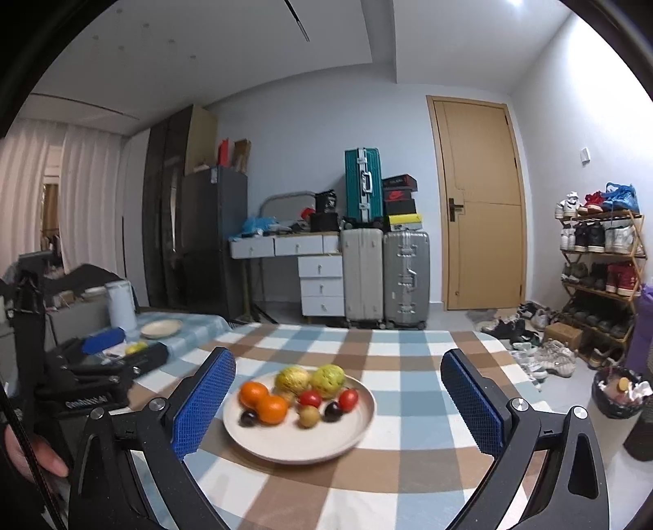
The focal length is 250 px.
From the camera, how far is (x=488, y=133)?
6.805ft

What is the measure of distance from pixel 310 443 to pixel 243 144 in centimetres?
304.1

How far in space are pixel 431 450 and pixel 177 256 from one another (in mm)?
2839

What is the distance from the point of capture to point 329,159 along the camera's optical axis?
2.411 m

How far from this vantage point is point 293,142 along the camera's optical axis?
2456mm

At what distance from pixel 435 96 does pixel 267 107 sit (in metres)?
1.992

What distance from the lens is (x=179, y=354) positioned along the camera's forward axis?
772 mm

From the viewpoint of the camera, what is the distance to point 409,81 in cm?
209.2

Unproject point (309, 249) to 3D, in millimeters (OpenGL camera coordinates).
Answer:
(-231, 264, -2030)

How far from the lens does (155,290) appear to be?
98.35 inches

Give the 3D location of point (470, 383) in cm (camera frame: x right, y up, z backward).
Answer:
(5.0, -3.8, -8.0)

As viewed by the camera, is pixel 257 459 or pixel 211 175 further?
pixel 211 175

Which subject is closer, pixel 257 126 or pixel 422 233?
pixel 422 233

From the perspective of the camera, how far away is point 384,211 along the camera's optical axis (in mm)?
2008

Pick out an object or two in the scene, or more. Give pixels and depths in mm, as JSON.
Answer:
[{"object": "plate", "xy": [326, 446], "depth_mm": 252}]

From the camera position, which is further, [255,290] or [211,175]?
[255,290]

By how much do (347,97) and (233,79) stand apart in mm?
1437

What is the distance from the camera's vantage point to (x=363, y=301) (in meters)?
2.028
